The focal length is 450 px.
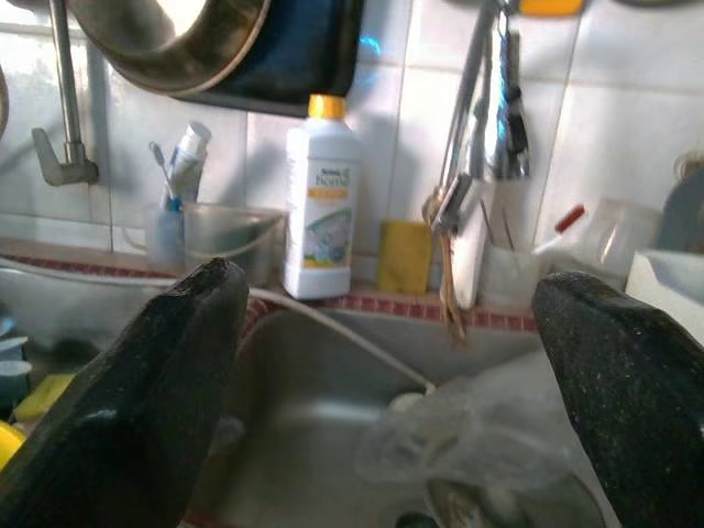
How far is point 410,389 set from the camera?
0.533m

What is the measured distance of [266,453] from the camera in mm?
480

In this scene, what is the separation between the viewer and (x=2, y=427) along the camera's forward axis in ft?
0.632

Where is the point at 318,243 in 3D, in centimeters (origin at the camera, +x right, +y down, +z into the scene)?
(-3.7, -1.4, 49.4)

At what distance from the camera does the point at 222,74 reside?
0.488 meters

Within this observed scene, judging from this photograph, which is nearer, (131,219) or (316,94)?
(316,94)

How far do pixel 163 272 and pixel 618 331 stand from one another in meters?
0.554

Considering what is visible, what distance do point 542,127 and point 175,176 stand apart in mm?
437

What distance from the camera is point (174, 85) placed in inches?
19.99

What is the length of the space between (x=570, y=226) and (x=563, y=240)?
0.90 inches

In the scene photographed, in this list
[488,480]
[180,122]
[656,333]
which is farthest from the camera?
[180,122]

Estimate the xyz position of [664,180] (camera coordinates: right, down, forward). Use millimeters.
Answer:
(381, -91, 537)

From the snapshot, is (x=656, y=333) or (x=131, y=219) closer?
(x=656, y=333)

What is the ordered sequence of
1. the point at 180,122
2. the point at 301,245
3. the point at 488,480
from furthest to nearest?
the point at 180,122 > the point at 301,245 > the point at 488,480

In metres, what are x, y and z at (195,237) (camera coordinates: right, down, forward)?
(-0.172, -0.021, 0.488)

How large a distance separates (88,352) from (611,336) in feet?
2.065

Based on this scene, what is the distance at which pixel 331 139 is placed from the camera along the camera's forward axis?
46.6 centimetres

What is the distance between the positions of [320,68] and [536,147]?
0.275 meters

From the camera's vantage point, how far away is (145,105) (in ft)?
1.849

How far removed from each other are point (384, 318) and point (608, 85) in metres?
0.377

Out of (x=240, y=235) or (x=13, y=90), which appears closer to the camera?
(x=240, y=235)

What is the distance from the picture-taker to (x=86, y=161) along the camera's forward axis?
57.0 centimetres

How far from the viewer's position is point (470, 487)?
425 millimetres
